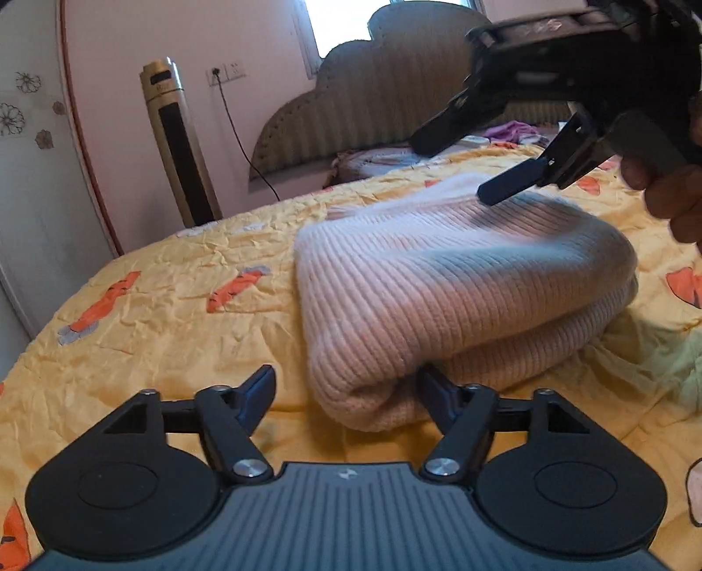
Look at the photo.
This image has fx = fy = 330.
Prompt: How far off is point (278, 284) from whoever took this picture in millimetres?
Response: 343 millimeters

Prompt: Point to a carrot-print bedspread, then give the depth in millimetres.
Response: (154, 325), 320 millimeters

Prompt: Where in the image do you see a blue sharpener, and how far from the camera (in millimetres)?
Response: not visible

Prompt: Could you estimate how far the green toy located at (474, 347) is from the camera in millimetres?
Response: not in view

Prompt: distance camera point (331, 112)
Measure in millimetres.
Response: 1326 millimeters

